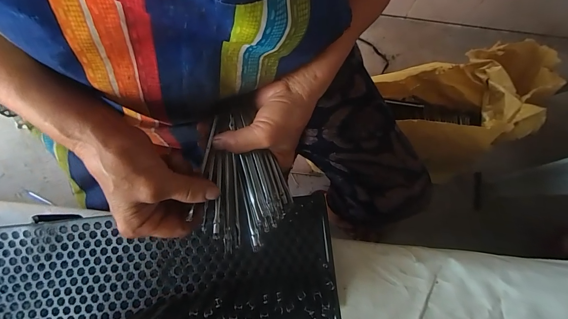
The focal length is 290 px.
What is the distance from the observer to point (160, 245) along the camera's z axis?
0.299m

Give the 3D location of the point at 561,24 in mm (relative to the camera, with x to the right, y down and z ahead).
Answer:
(995, -486, 1050)

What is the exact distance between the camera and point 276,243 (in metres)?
0.305

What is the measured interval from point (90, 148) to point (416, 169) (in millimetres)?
396

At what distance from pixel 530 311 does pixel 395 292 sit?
16.3 cm

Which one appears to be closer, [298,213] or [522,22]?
[298,213]

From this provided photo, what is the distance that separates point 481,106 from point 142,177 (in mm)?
816

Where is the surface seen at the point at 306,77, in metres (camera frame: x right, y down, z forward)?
(0.021, -0.080, 0.285)

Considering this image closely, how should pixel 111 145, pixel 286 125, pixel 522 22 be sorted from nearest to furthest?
pixel 111 145
pixel 286 125
pixel 522 22

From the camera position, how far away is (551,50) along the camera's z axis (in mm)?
816

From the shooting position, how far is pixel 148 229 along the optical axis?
246 mm

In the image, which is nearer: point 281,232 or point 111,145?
point 111,145

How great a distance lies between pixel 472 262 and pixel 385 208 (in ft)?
0.418

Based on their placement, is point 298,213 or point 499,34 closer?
point 298,213

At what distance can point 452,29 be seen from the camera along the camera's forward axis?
1116 millimetres

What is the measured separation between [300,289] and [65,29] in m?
0.281

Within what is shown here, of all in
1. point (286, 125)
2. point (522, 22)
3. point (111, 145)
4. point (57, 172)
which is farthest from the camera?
point (522, 22)

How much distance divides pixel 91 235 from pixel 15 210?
0.180 m

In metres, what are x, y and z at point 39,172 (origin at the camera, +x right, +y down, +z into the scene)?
(-0.793, 0.043, 0.952)

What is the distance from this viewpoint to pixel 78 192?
1.354 feet

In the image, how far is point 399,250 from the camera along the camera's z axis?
15.10 inches

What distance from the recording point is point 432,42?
1076mm

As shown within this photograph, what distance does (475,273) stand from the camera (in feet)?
1.222
